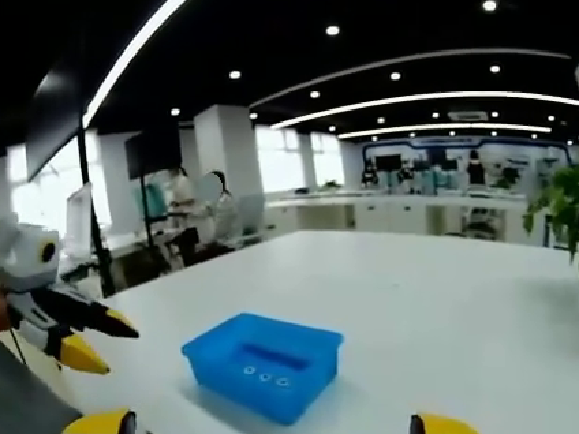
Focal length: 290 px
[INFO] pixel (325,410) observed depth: 25 centimeters.
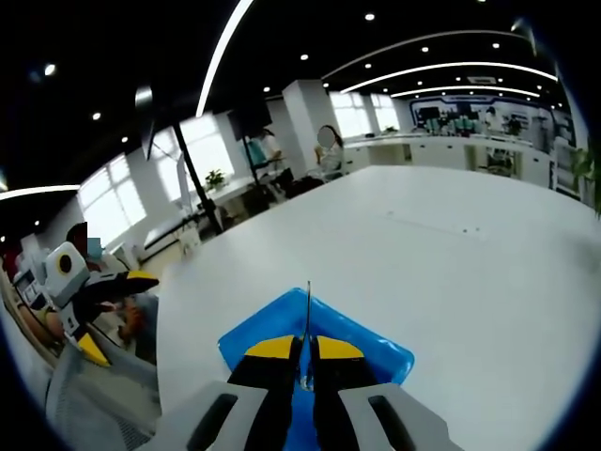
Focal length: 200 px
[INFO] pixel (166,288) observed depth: 45 centimeters.
